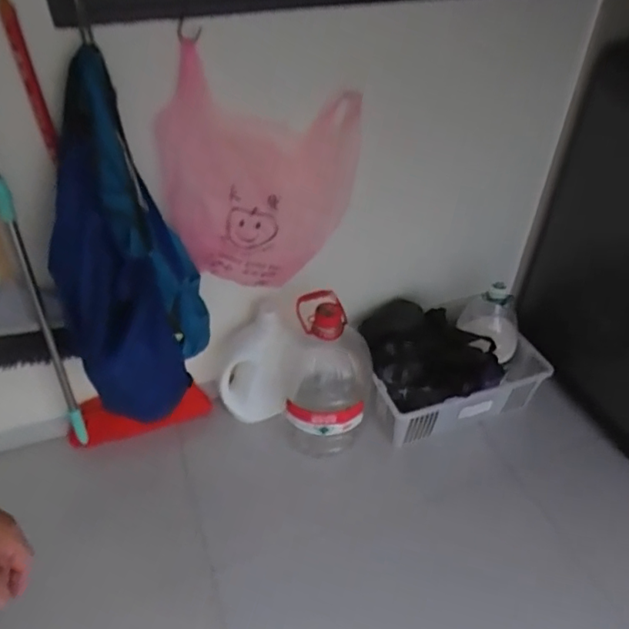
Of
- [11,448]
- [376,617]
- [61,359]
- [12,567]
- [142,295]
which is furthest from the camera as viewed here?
[11,448]

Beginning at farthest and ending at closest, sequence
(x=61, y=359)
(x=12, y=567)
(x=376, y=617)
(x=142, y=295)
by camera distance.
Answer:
(x=376, y=617) → (x=61, y=359) → (x=142, y=295) → (x=12, y=567)

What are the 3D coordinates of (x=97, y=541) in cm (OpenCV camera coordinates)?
(-59.5, 62.2, 153.5)

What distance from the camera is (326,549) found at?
145.8 cm

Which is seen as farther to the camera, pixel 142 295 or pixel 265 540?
pixel 265 540

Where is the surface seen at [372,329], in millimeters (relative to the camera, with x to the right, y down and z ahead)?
(166, 44, 1624)

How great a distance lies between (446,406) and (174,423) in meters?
0.726

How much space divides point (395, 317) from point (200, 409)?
59.5 cm

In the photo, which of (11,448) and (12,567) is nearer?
(12,567)

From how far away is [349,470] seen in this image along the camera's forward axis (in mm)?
1569

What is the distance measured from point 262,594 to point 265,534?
14.8cm

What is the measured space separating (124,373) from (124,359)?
0.037 m

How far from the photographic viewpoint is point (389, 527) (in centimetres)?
149.6

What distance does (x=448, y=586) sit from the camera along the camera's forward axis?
142.6cm

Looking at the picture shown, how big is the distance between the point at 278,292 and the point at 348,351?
22.6cm

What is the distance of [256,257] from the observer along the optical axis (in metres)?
1.228

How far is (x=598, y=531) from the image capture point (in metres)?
1.396

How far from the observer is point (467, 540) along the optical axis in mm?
1462

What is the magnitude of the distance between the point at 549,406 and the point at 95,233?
1.232 meters

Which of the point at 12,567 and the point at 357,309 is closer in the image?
the point at 12,567

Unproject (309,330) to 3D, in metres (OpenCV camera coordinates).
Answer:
(-0.013, 0.038, 1.309)

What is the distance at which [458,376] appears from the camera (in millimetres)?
1496

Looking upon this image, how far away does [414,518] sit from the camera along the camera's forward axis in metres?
1.504
